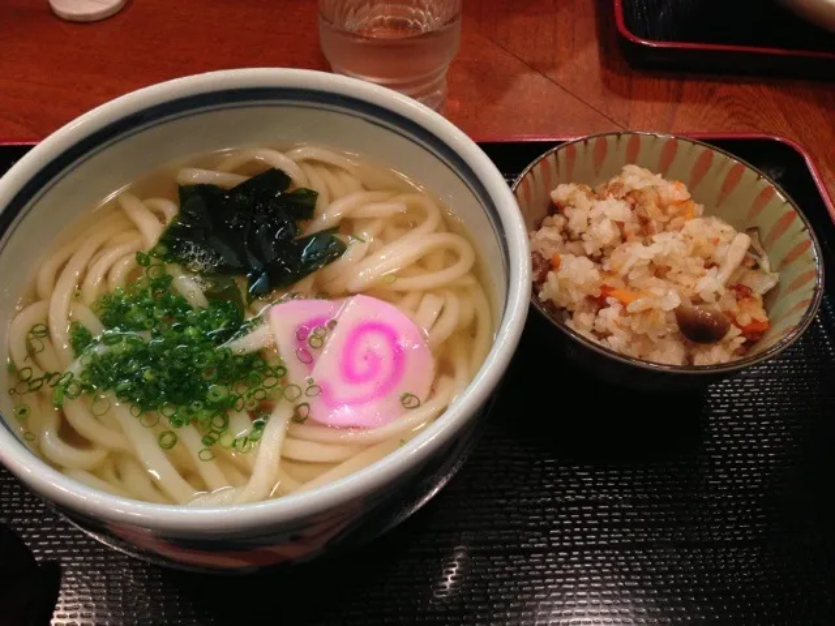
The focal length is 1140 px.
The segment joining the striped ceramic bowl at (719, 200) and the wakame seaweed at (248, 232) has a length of 19.4 cm.
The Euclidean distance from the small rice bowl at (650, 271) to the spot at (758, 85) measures 17.7 cm.
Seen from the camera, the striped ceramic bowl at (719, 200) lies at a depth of 47.0 cm.
